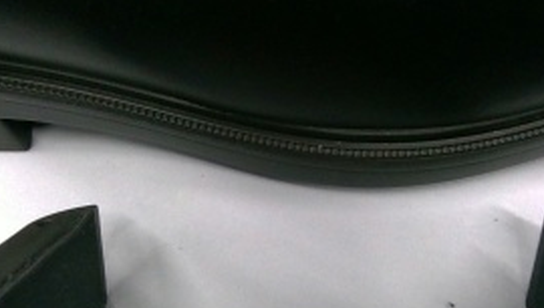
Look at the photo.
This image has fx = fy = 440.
Prompt: Taking the surface at (349, 31) as the reference, how far behind it is the surface at (127, 111) in depth (centimeters)? Round it.
Response: 2 centimetres.

Prompt: What's the distance from my viewpoint to the surface at (403, 258)?
[A] 13 centimetres
[B] 29 centimetres
Response: [A] 13 centimetres

Prompt: The surface at (369, 123) — depth?
[A] 12 centimetres
[B] 17 centimetres
Response: [A] 12 centimetres

Prompt: How far does the surface at (283, 113) lie from the point of view of this shot?
[A] 6 centimetres
[B] 12 centimetres
Response: [B] 12 centimetres

